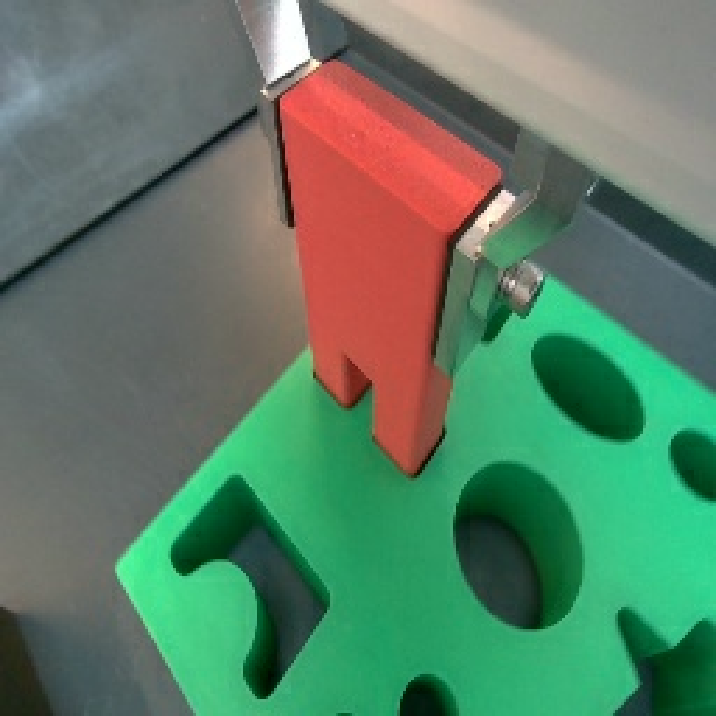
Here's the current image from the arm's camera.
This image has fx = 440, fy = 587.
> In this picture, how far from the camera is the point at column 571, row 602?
176 mm.
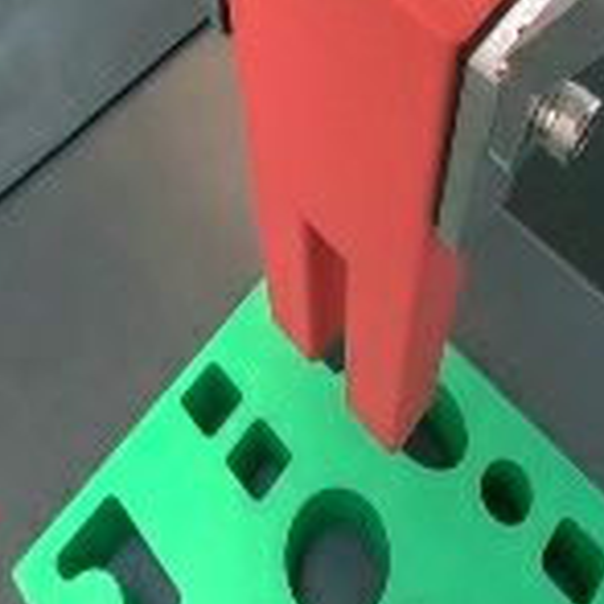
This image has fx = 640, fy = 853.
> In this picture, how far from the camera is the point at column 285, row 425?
366 mm.
